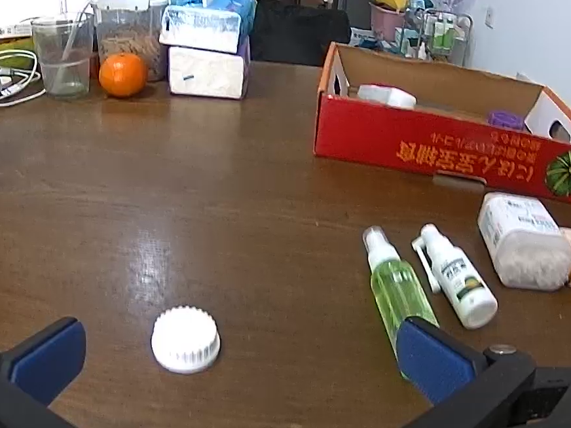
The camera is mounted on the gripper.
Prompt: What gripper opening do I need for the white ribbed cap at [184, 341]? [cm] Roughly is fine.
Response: 4

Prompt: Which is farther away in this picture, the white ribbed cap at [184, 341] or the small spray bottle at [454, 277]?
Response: small spray bottle

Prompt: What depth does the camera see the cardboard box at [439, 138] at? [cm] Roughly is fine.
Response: 46

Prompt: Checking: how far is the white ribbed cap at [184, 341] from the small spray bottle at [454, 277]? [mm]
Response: 190

